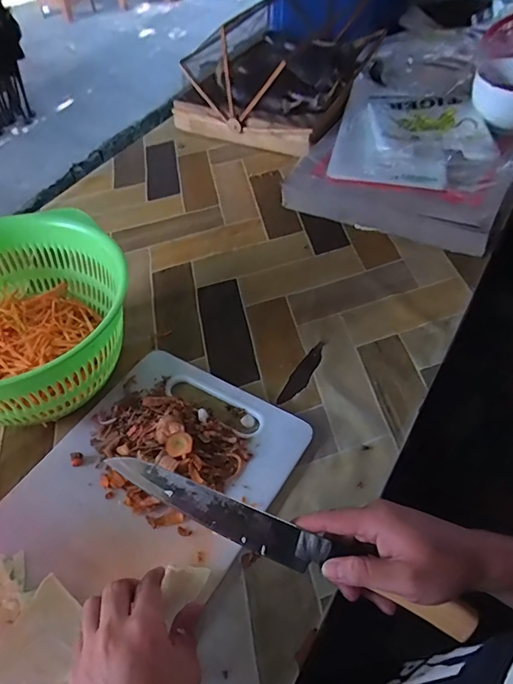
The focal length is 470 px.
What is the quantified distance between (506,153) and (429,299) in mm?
290

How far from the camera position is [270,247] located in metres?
0.656

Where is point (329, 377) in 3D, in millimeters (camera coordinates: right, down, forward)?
(74, 40, 495)

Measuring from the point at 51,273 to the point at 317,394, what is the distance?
318mm

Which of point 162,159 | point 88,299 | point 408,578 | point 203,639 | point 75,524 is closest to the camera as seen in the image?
point 408,578

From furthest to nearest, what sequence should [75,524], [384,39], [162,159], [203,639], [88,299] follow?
[384,39] → [162,159] → [88,299] → [75,524] → [203,639]

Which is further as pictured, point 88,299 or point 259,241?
point 259,241

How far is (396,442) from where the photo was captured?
0.444 m

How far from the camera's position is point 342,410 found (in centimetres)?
46.5

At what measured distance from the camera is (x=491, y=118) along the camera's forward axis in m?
0.759

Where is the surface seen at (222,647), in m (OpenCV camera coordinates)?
(-0.025, 0.226, 0.322)

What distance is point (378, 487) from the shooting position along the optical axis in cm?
41.0

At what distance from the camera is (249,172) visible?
79.0cm

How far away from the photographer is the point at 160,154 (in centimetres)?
81.3

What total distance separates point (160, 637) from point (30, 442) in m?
0.249

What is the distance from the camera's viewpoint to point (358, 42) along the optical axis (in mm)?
956

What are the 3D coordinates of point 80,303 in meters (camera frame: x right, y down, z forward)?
(-0.195, -0.040, 0.511)

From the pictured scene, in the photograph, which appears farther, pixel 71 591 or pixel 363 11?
pixel 363 11

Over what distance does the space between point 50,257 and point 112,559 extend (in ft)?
1.059

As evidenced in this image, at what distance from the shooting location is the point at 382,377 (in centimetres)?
49.8

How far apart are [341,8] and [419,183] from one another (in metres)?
0.458

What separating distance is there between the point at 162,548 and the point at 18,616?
114mm
